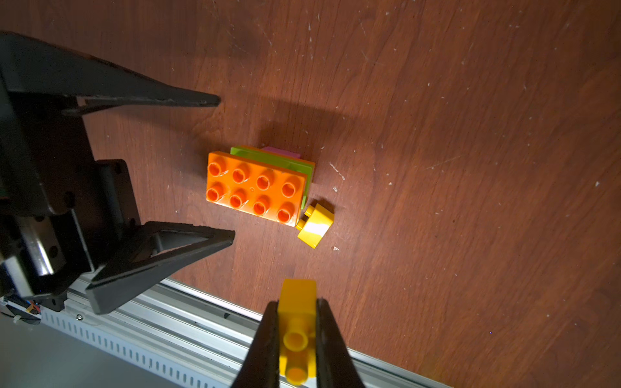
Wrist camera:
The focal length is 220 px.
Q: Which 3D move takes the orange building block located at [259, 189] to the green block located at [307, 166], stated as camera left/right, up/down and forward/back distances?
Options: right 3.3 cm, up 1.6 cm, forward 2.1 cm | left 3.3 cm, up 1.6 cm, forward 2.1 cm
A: right 3.3 cm, up 1.6 cm, forward 2.1 cm
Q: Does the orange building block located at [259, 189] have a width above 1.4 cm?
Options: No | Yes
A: Yes
